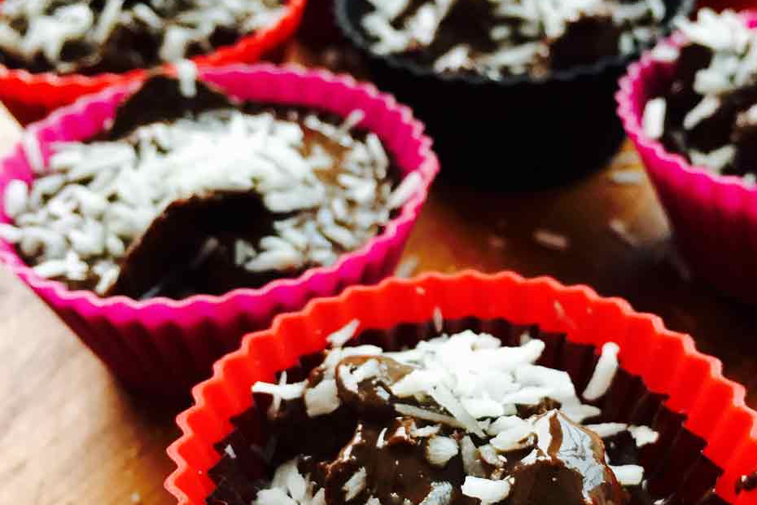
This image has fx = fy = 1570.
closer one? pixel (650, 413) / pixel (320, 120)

Pixel (650, 413).

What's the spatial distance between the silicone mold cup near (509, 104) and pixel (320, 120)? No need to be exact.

38 mm.

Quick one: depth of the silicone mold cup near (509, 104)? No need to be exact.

312 mm.

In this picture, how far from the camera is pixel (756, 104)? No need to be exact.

288 mm.

